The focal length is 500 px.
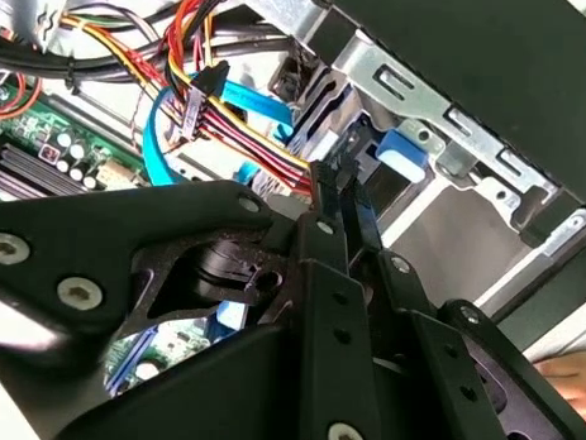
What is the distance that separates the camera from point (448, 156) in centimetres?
17.1

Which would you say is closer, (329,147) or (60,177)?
(329,147)

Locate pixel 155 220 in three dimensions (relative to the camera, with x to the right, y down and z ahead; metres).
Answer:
(-0.026, 0.000, 0.093)

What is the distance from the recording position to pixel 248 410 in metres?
0.072

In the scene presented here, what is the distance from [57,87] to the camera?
0.303m

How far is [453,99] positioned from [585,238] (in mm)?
70

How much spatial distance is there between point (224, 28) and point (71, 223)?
16.7cm

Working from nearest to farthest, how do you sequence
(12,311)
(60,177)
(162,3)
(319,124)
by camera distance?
(12,311), (319,124), (162,3), (60,177)

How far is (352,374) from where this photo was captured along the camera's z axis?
7.7 centimetres

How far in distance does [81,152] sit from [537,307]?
263 millimetres

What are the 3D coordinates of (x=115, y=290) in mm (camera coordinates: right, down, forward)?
(-26, 10, 74)

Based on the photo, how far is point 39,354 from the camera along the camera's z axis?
0.067 meters

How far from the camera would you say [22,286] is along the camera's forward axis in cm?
6.7

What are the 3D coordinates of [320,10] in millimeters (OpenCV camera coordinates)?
(7, -55, 133)

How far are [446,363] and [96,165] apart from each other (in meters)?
0.280

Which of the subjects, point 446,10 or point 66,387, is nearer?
point 66,387

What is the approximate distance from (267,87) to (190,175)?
0.282 feet

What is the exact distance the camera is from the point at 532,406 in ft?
0.326

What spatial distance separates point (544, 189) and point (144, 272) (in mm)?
130

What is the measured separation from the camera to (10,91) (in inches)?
11.73

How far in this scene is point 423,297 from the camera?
4.68 inches

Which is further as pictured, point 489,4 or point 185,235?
point 489,4

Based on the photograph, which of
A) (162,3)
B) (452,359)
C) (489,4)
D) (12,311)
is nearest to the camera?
(12,311)
